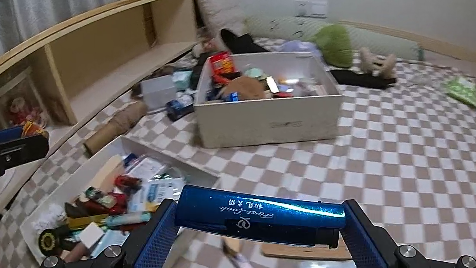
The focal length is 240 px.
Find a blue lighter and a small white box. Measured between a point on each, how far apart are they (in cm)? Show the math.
Blue lighter: at (211, 210), depth ≈ 10.3 cm
Small white box: at (310, 117), depth ≈ 49.5 cm
Difference across the image ≈ 14.9 cm
Depth difference = 49.5 − 10.3 = 39.2 cm
Total distance = √(difference across the image² + depth difference²) = √(14.9² + 39.2²) = 41.9 cm
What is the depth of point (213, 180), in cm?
39.6
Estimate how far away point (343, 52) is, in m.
0.798
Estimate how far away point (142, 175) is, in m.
0.403
